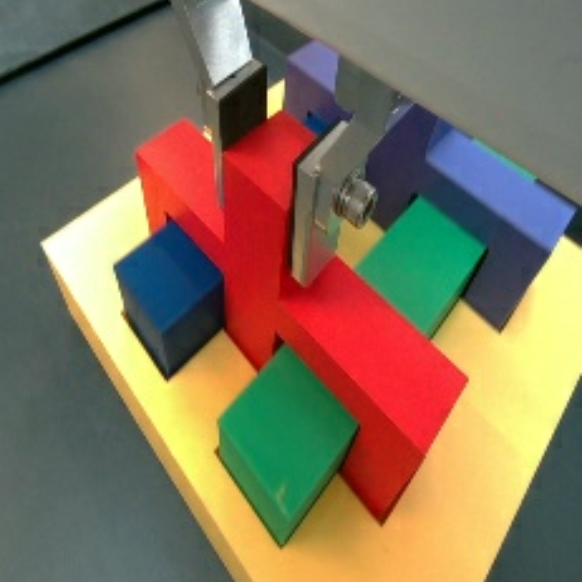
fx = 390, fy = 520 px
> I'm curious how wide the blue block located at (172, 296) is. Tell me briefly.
About 0.044 m.
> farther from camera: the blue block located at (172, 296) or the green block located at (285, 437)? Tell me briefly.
I'd go with the blue block.
